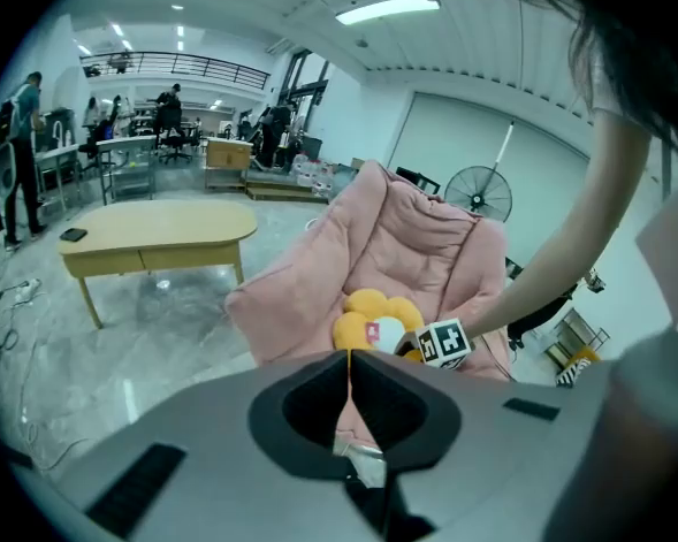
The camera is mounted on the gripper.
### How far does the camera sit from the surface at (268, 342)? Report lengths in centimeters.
30.1 cm

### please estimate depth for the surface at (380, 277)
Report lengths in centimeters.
61.9 cm

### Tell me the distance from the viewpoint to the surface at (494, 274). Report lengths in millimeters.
450 mm

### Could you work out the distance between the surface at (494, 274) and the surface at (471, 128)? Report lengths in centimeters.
292.2 cm

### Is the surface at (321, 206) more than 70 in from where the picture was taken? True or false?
true

